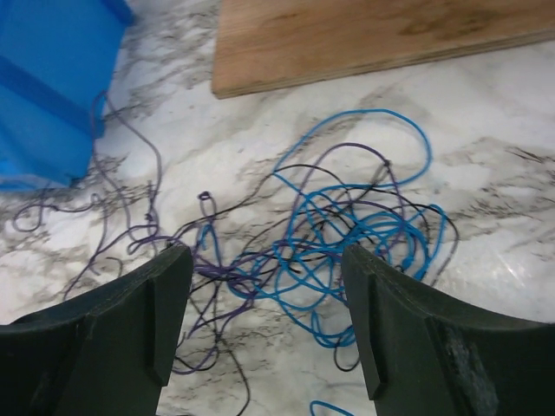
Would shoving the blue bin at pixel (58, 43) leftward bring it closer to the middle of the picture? no
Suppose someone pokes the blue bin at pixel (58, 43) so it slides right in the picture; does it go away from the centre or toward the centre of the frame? toward the centre
